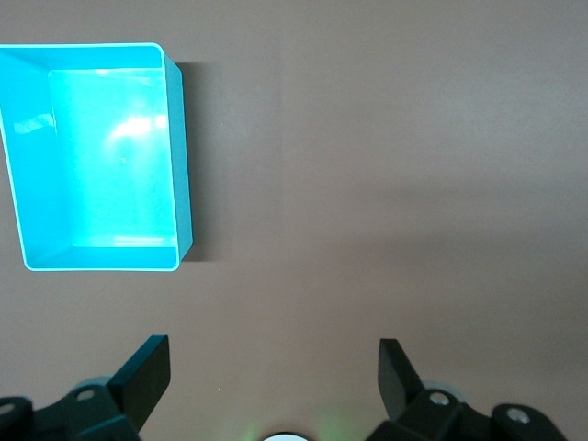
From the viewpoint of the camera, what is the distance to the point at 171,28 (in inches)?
22.04

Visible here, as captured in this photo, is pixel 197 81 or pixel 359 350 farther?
pixel 359 350

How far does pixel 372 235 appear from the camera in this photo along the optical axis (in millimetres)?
625

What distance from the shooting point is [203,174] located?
60.8 centimetres

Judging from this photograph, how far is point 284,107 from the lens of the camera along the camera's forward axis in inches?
22.93

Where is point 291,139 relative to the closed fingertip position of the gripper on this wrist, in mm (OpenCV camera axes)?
(2, -204, 429)

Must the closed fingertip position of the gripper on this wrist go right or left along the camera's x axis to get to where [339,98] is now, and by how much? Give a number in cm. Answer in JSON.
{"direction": "right", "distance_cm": 7.9}

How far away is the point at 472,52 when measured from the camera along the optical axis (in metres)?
0.56

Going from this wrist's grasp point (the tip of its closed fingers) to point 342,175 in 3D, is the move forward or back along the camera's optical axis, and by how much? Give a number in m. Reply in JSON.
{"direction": "forward", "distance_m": 0.439}

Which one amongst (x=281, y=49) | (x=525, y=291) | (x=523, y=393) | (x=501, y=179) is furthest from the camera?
(x=523, y=393)

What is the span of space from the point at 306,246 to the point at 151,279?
0.955ft

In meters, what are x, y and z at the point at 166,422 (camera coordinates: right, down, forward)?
(-0.263, 0.400, 0.713)

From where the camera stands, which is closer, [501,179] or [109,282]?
[501,179]

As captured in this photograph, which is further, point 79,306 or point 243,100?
point 79,306

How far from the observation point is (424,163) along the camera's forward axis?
23.52 inches

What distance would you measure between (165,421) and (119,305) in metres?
0.26

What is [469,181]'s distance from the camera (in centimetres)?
60.2

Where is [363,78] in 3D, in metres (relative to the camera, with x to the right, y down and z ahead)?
(0.107, -0.235, 0.571)

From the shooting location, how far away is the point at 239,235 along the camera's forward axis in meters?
0.63

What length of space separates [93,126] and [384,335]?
2.080 feet

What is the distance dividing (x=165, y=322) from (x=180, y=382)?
0.429ft

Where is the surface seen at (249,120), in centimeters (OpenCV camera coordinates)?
(-7.9, -17.1, 58.8)

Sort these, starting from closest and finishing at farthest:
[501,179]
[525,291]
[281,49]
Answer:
[281,49] < [501,179] < [525,291]

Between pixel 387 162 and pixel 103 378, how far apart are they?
67.8 centimetres

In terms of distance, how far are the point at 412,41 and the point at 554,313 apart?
1.794ft

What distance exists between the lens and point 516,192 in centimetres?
60.4

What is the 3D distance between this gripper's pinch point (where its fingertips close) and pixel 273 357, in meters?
0.55
